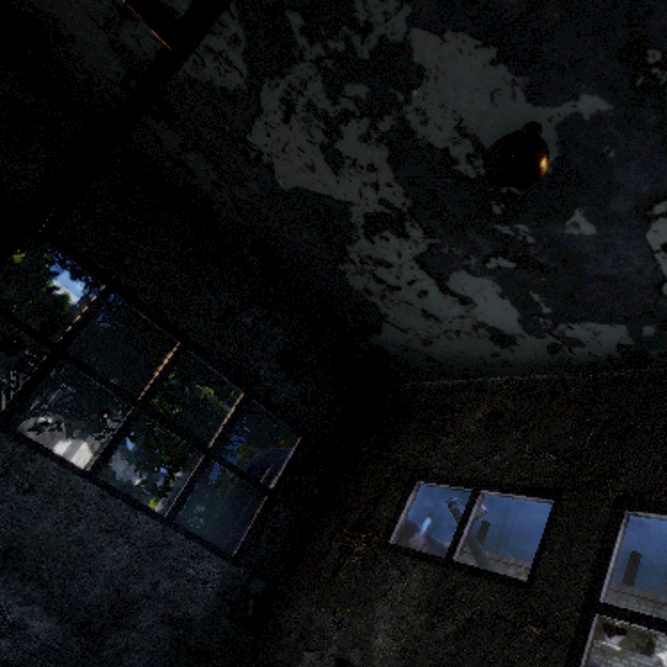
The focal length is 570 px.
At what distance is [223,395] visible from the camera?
14.9 m

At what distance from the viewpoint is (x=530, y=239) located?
6357mm

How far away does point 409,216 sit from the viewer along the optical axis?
7034mm

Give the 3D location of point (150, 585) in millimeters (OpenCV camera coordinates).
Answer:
(-2601, 3647, 8037)

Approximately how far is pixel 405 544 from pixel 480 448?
4.93 m

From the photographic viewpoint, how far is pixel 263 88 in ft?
21.5

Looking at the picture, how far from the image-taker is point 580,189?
554 cm

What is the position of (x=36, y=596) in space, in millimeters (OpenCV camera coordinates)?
(-3793, 3402, 7235)

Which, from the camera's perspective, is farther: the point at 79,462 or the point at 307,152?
the point at 79,462

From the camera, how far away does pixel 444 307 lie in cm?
818

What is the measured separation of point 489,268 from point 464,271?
0.38 meters

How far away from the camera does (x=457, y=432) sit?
28.9ft

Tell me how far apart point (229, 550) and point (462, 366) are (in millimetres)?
5144

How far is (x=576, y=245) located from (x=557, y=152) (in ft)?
3.84

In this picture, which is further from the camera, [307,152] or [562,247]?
[307,152]

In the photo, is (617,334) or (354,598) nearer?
(617,334)

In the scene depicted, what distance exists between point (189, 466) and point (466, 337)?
29.8ft

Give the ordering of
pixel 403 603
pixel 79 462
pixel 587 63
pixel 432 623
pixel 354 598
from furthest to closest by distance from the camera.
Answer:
pixel 79 462
pixel 354 598
pixel 403 603
pixel 432 623
pixel 587 63

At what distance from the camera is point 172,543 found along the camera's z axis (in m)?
8.29

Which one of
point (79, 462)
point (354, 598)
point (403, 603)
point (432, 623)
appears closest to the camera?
point (432, 623)

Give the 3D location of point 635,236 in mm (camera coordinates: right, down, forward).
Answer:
(3012, -943, 5635)

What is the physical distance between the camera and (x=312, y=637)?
8087 mm

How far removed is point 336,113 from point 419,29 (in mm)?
1433
